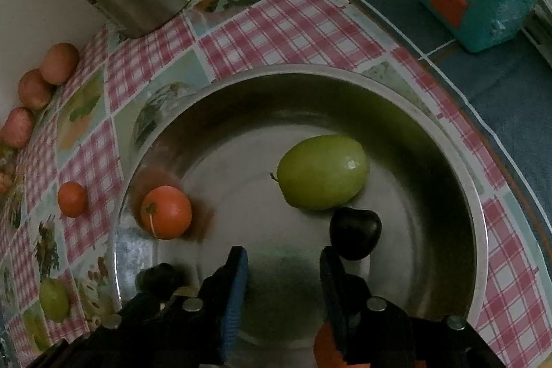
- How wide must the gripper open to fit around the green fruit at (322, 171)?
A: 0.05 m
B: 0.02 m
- A
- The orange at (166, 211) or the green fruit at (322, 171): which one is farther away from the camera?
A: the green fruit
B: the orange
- B
